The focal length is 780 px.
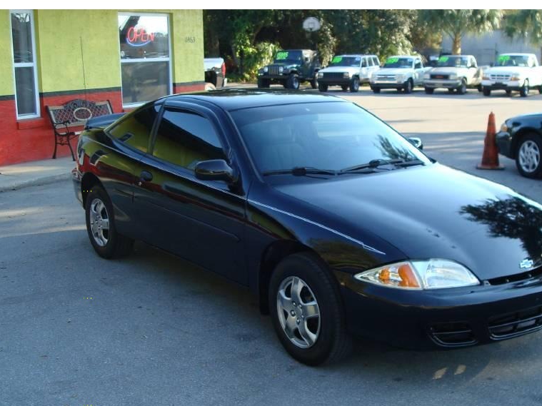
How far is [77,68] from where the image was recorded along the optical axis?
44.3ft

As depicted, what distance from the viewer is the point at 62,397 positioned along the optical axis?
4.50 m

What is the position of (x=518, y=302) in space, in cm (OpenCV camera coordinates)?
(140, 56, 438)

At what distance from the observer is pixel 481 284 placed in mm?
4370

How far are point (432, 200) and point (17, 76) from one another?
9223 millimetres

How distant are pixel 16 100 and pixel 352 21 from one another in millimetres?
32173

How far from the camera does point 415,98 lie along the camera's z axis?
2914 cm

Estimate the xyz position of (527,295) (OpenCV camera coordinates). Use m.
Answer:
(1.47, 0.53, 4.41)

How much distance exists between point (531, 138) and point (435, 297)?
7.57 metres

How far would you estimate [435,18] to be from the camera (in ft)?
136

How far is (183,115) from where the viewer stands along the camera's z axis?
6.24m

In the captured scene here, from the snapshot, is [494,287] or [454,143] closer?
[494,287]

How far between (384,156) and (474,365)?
70.0 inches

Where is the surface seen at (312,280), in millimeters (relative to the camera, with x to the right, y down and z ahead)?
(247, 463, 4636)

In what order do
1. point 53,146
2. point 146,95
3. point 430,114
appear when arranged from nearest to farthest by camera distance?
point 53,146 < point 146,95 < point 430,114

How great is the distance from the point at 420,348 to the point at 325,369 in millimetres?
689

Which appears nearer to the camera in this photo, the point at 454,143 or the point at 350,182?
the point at 350,182

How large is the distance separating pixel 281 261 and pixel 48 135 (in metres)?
8.98

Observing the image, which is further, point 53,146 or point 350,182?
point 53,146

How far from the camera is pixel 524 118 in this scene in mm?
11347

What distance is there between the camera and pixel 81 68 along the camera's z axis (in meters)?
13.6

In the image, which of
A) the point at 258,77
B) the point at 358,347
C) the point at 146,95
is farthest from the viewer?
the point at 258,77

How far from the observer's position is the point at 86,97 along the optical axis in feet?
44.9
